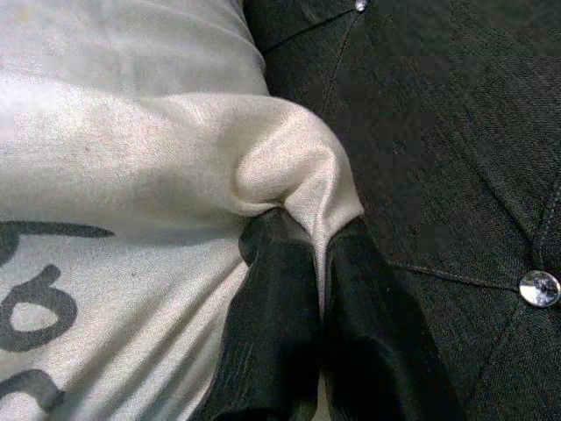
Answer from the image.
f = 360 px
Query: Is it the case that point x=117, y=25 is closer to the camera than point x=314, y=144?
Options: Yes | No
Result: No
Query: Is it the case that point x=372, y=140 is closer to the camera than point x=320, y=212?
Options: No | Yes
Result: No
Query: Is it the case that point x=441, y=274 is closer to the camera than point x=133, y=21?
Options: No | Yes
Result: No
Query: So how far is point x=372, y=140 from point x=320, y=212?
Options: 93 millimetres | 42 millimetres | 205 millimetres | 451 millimetres
Result: 205 millimetres
Query: In this picture, how far from the camera is point x=169, y=302?
Options: 29 millimetres | 51 millimetres | 87 millimetres
Result: 87 millimetres
